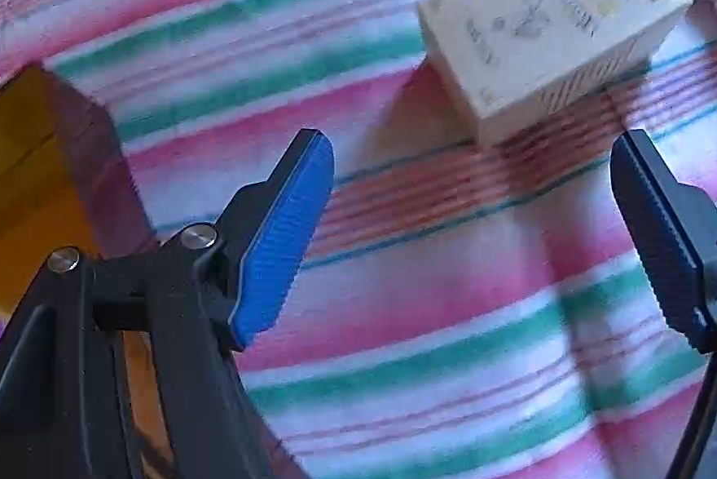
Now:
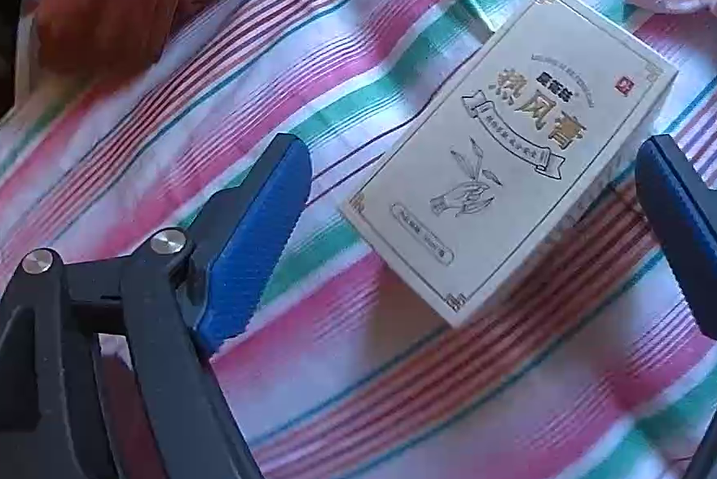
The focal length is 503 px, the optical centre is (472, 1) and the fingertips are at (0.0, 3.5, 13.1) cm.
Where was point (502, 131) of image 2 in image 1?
out of view
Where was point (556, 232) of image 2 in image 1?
[571, 80]
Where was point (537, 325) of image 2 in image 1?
[515, 175]
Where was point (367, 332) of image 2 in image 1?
[372, 137]
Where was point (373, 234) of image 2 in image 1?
[439, 31]
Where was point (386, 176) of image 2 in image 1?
out of view
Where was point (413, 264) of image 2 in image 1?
[463, 61]
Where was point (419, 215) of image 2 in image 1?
[481, 26]
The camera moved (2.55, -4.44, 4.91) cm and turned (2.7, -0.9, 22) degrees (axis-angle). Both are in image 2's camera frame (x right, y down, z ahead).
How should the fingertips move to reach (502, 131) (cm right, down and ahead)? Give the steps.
Same point in image 1: out of view, so can't triangulate
Depth: about 13.6 cm
Right of the camera = (x - centre x) * depth / focal length = (502 - 472) * 13.6 / 503 = 0.8 cm
Down from the camera = (y - centre y) * depth / focal length = (131 - 1) * 13.6 / 503 = 3.5 cm
From the fingertips = (right, down, depth) - fingertips = (0.8, 3.5, 13.6) - (0.0, 3.5, 13.1) = (0.8, 0.0, 0.5) cm
Would closing now pinch that exact spot? yes
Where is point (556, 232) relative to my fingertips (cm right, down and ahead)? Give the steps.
Same point in image 1: (571, 80)
Lens distortion: too large to triangulate
Depth: about 13.0 cm
Right of the camera: about 2.4 cm
Down from the camera: about 6.5 cm
From the fingertips = (right, down, depth) - fingertips = (2.4, 6.5, 13.0) - (0.0, 3.5, 13.1) = (2.4, 3.0, -0.1) cm
Would closing now pinch that exact spot? no
